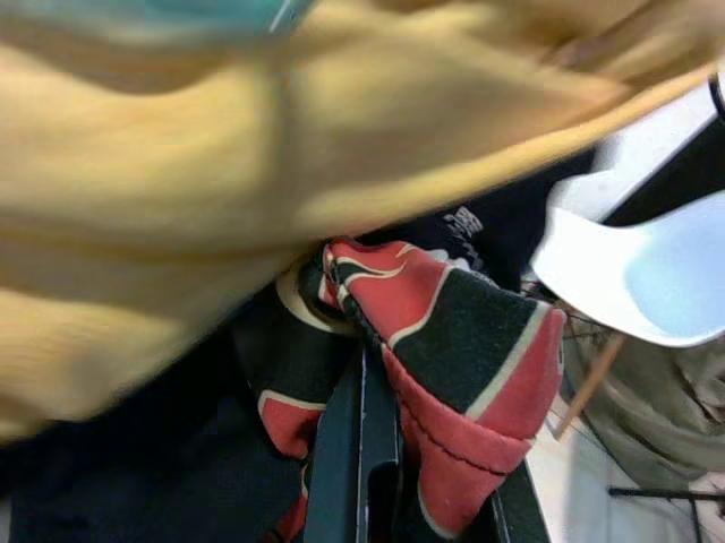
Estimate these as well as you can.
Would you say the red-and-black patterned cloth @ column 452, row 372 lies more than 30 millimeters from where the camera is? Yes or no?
yes

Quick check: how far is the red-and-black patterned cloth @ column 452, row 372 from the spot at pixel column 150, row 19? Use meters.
Estimated: 0.076 meters.

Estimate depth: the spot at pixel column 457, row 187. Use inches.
3.4 inches from the camera.

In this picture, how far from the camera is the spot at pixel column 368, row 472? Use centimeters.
Depth: 6.8 centimeters.

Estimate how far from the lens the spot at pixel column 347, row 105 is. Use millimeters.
The spot at pixel column 347, row 105 sits about 74 millimeters away.

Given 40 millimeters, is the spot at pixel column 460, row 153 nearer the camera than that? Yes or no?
no

